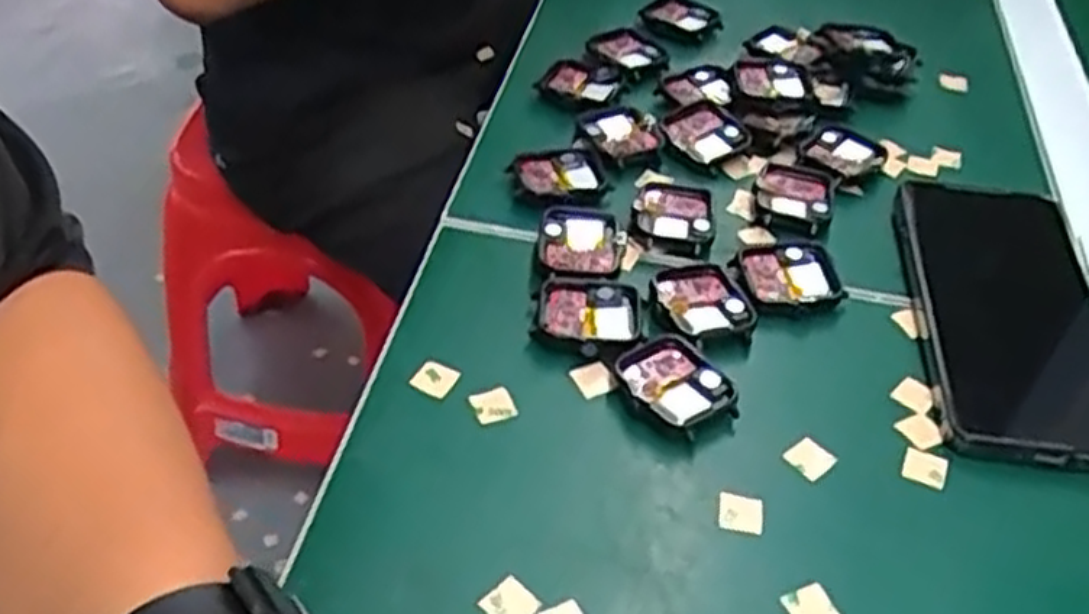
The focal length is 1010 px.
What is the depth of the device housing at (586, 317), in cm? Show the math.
Opposite edges: (532, 317), (642, 317)
True span ~ 4.7 cm
Span in the image = 642 - 532 = 110 px
Depth = focal length * true span / span in the image = 1010 * 4.7 / 110 = 43.2 cm
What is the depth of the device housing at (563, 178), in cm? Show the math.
Opposite edges: (506, 171), (605, 177)
True span ~ 4.9 cm
Span in the image = sqrt((605 - 506)**2 + (177 - 171)**2) = 99 px
Depth = focal length * true span / span in the image = 1010 * 4.9 / 99 = 50.0 cm
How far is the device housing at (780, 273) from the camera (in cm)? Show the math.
Opposite edges: (737, 282), (837, 272)
True span ~ 4.5 cm
Span in the image = sqrt((837 - 737)**2 + (282 - 272)**2) = 100 px
Depth = focal length * true span / span in the image = 1010 * 4.5 / 100 = 45.5 cm
